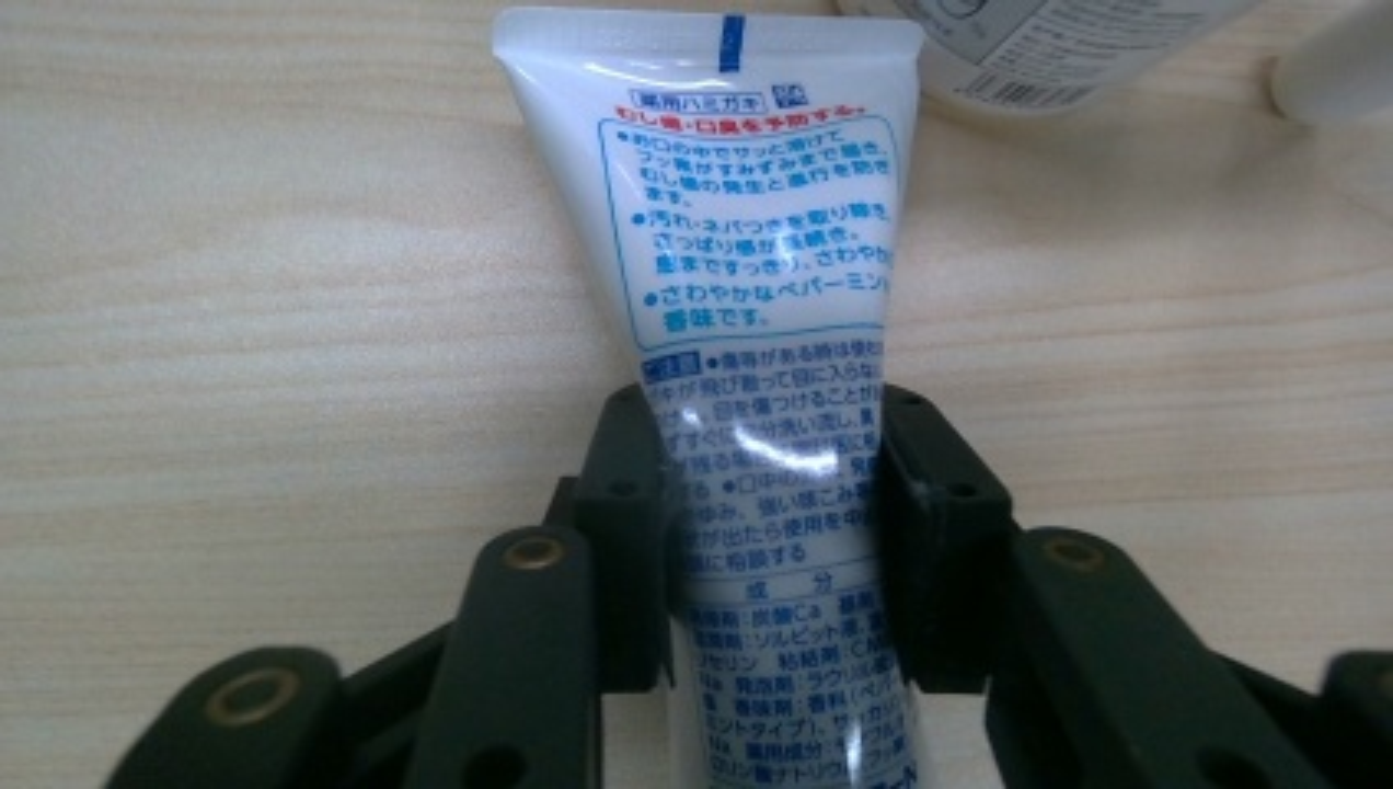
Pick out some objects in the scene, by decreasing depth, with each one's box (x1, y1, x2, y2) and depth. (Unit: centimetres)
- white cylindrical object: [1271, 0, 1393, 125]; 12.2 cm
- white plastic bottle: [838, 0, 1258, 115]; 10.5 cm

